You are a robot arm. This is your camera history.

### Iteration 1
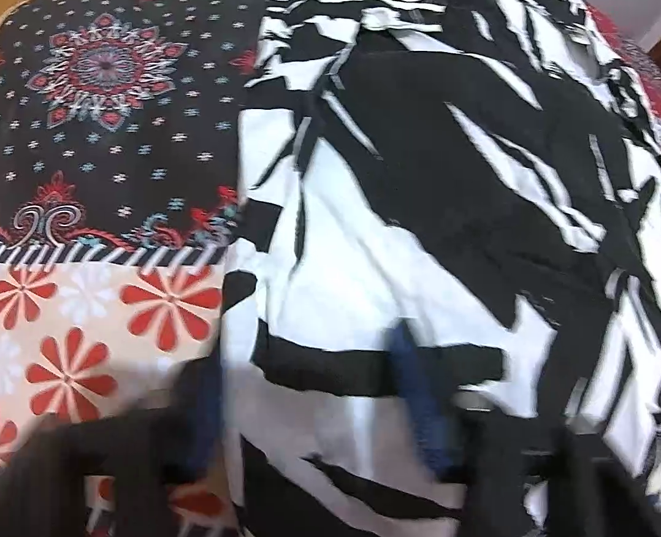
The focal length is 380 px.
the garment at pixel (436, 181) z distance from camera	144 mm

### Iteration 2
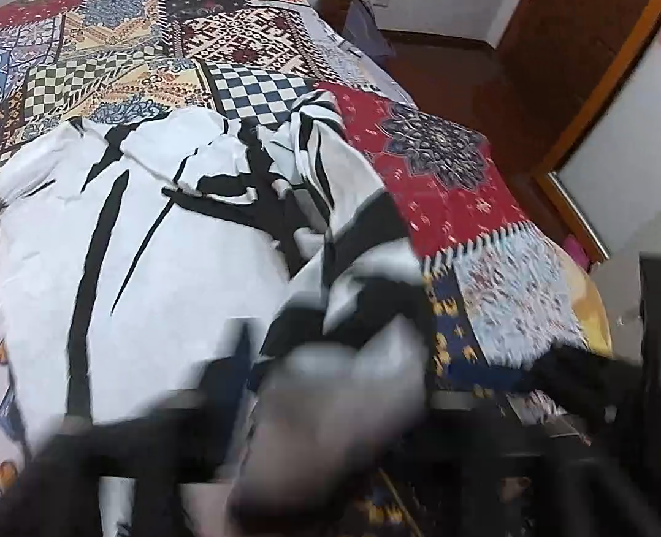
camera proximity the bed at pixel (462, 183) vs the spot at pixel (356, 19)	the bed at pixel (462, 183)

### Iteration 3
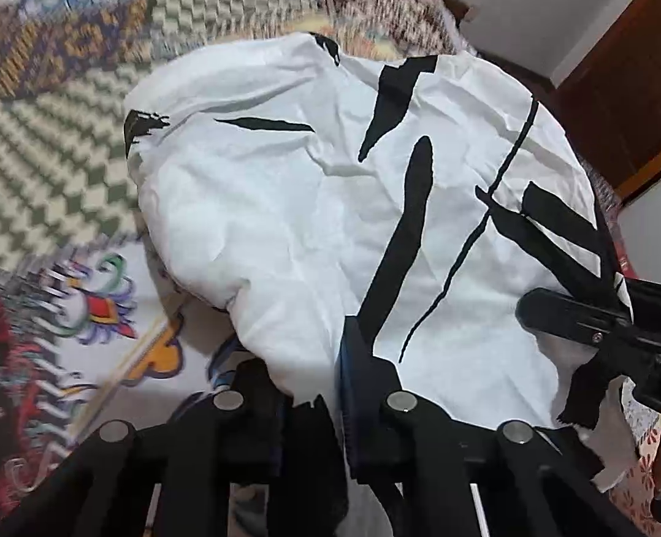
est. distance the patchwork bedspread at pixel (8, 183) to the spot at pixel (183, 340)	190 mm

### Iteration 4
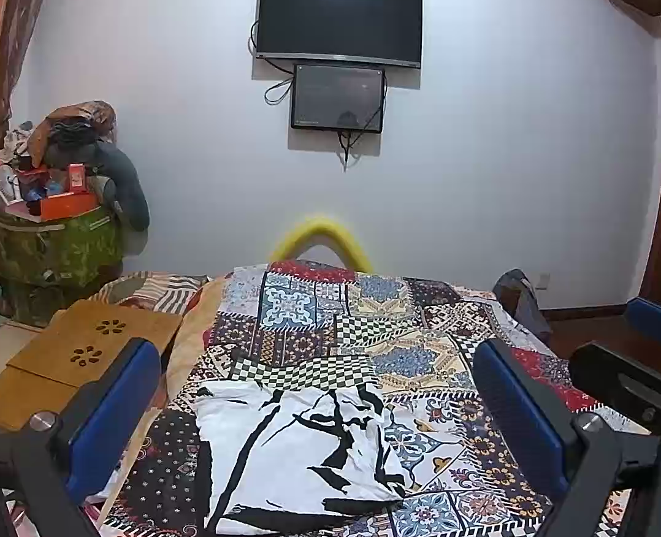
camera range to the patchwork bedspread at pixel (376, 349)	767 mm
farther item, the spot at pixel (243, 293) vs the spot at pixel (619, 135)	the spot at pixel (619, 135)
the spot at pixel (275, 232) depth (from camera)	1750 mm
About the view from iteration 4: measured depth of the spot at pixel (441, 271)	1864 mm
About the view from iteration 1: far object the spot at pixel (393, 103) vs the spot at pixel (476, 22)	the spot at pixel (476, 22)
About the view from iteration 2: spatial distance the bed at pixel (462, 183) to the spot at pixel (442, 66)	1709 mm
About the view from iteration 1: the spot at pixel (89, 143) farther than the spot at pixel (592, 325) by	37 mm
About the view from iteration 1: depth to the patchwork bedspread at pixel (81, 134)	159 mm
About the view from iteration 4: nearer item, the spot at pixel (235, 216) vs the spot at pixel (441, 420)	the spot at pixel (441, 420)
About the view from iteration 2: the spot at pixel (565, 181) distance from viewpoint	1177 mm
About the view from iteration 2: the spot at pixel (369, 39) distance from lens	1185 mm
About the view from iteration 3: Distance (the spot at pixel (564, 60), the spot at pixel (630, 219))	1318 mm
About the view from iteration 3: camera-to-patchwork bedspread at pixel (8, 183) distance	192 mm
